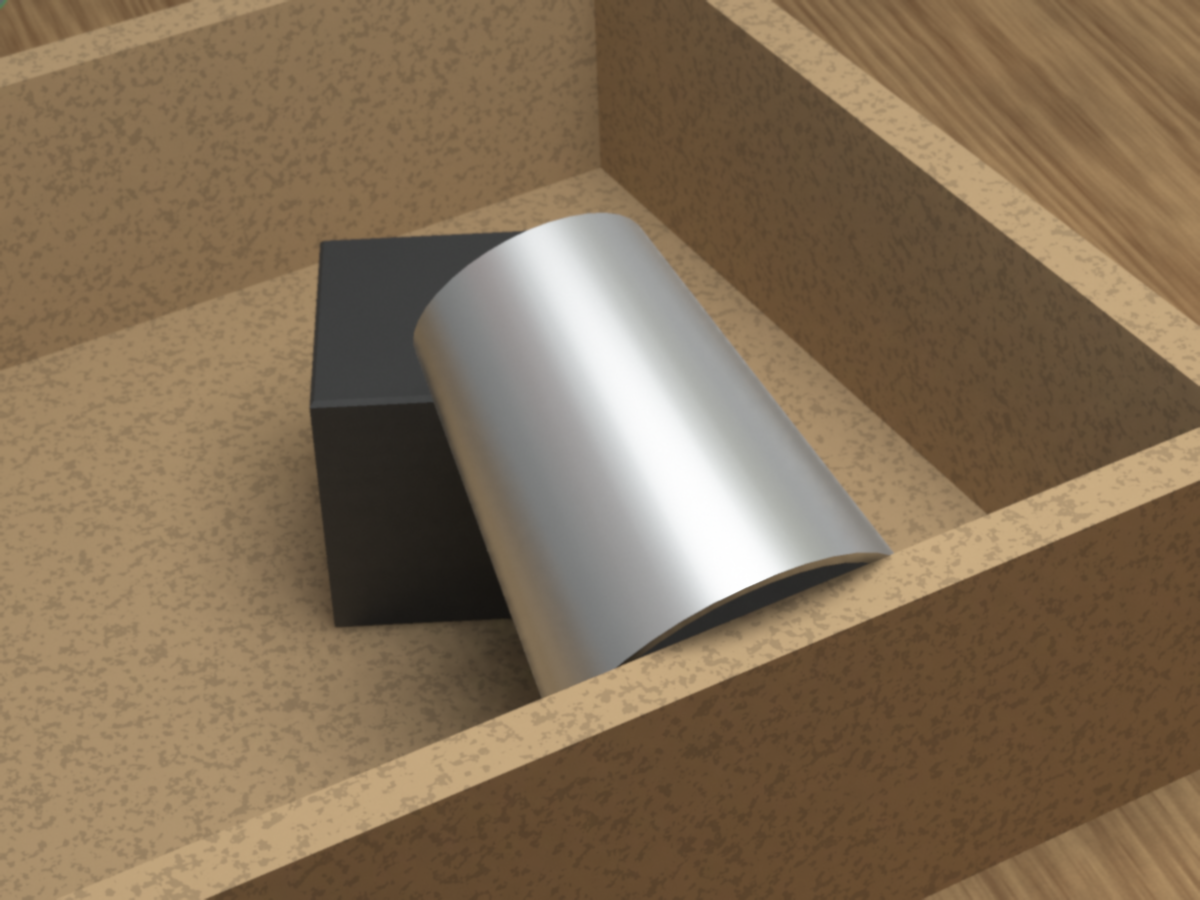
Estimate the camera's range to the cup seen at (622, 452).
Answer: Around 51.3cm.
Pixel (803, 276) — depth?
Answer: I'd say 67.9cm.
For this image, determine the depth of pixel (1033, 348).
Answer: That's 60.2cm.
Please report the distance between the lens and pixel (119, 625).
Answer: It's roughly 62.2cm from the lens.
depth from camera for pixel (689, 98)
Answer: The camera is 69.9cm from pixel (689, 98).
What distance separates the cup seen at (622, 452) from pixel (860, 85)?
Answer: Just about 16.1cm.
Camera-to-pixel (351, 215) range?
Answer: Estimated at 72.3cm.
